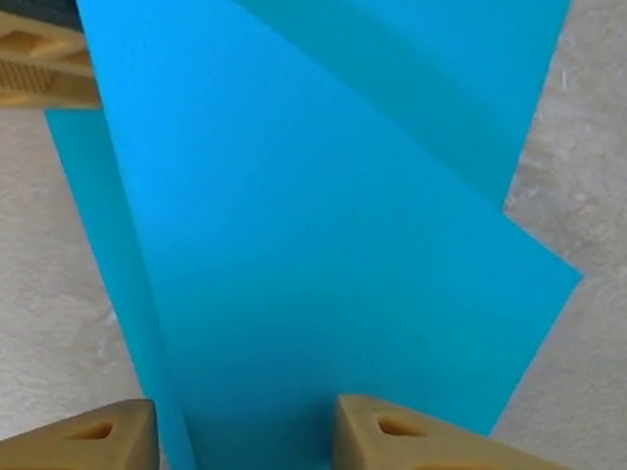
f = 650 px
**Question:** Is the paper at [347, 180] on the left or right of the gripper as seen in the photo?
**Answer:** right

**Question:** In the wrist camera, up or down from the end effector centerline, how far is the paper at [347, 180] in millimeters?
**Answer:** up by 33 millimeters

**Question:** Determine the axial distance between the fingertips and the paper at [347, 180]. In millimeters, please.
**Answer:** 14 millimeters

